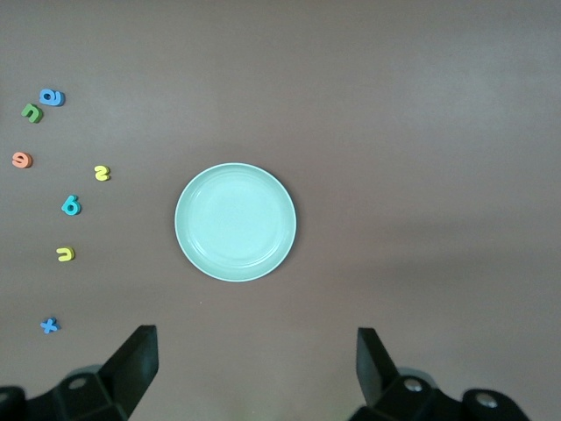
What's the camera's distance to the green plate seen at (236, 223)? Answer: From the viewpoint of this photo, the green plate seen at (236, 223) is 57.3 centimetres away.
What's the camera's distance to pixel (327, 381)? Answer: From the viewpoint of this photo, pixel (327, 381) is 63.0 centimetres away.
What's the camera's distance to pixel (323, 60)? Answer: From the viewpoint of this photo, pixel (323, 60) is 53.6 centimetres away.
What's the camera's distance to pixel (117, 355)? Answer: From the viewpoint of this photo, pixel (117, 355) is 12.3 centimetres away.
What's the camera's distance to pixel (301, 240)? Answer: From the viewpoint of this photo, pixel (301, 240) is 58.5 centimetres away.
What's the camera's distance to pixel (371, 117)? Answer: From the viewpoint of this photo, pixel (371, 117) is 55.0 centimetres away.
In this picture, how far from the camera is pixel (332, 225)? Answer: In camera coordinates, pixel (332, 225) has a depth of 58.0 centimetres.
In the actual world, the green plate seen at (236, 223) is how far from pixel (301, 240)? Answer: The distance of the green plate seen at (236, 223) from pixel (301, 240) is about 11.6 centimetres.
